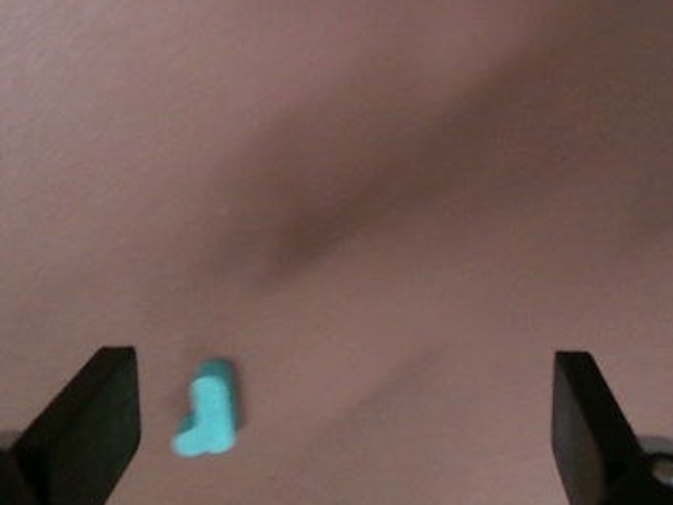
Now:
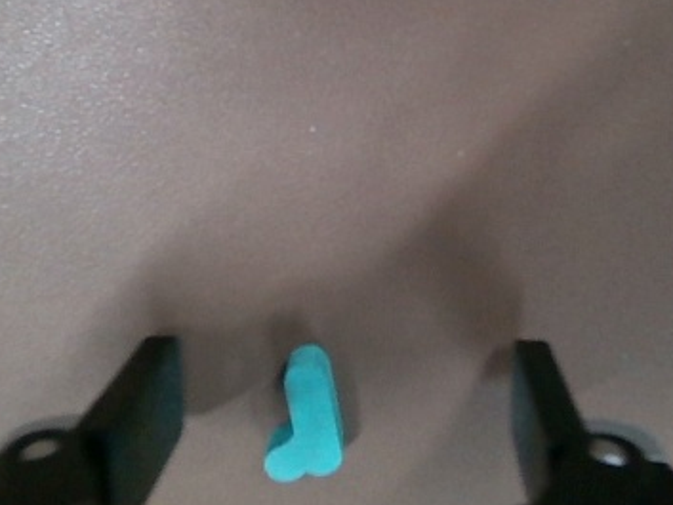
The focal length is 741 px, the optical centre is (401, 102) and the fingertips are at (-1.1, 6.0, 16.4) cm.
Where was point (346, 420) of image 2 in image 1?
[240, 411]
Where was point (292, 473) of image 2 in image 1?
[194, 450]
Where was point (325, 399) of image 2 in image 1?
[222, 400]
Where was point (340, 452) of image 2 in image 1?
[234, 435]
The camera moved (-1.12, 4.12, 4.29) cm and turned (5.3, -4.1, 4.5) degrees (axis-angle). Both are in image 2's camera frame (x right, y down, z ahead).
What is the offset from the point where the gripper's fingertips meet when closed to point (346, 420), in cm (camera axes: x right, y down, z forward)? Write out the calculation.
Match in image 1: (240, 411)
Lens distortion: small
Corrected for the turn = (240, 411) rotated by (-5.3, 4.1, -4.5) degrees = (317, 501)
Parallax in y = 501 - 420 = 81 px
Pixels from centre = 501 - 102 = 399 px
Depth = (focal length · move down - pixels from centre · move ahead) / parallax = (741 · 4.12 - 399 · 4.29) / 81 = (3052.92 - 1711.71) / 81 = 1341.21 / 81 = 16.6 cm
Right of the camera = (x - centre x) · depth / focal length = (346 - 401) · 16.6 / 741 = -1.2 cm
Down from the camera = (y - centre y) · depth / focal length = (420 - 102) · 16.6 / 741 = 7.1 cm
From the fingertips = (right, down, depth) - fingertips = (-1.2, 7.1, 16.6) - (-1.1, 6.0, 16.4) = (-0.1, 1.1, 0.2) cm
Between the fingers? maybe
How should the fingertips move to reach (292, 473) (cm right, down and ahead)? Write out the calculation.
Match in image 1: (194, 450)
Lens distortion: small
Corrected for the turn = (194, 450) rotated by (-5.3, 4.1, -4.5) degrees = (273, 545)
Parallax in y = 545 - 473 = 72 px
Pixels from centre = 545 - 102 = 443 px
Depth = (focal length · move down - pixels from centre · move ahead) / parallax = (741 · 4.12 - 443 · 4.29) / 72 = (3052.92 - 1900.47) / 72 = 1152.45 / 72 = 16.0 cm
Right of the camera = (x - centre x) · depth / focal length = (292 - 401) · 16.0 / 741 = -2.4 cm
Down from the camera = (y - centre y) · depth / focal length = (473 - 102) · 16.0 / 741 = 8.0 cm
From the fingertips = (right, down, depth) - fingertips = (-2.4, 8.0, 16.0) - (-1.1, 6.0, 16.4) = (-1.3, 2.0, -0.4) cm
Between the fingers? no
